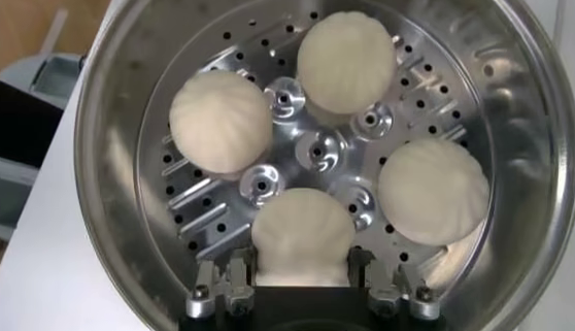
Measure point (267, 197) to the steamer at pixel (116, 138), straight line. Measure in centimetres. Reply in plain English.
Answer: Straight line: 11.4 centimetres.
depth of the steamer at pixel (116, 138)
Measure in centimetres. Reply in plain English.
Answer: I'd estimate 23.2 centimetres.
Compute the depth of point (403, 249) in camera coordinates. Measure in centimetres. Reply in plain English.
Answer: It's about 25.7 centimetres away.
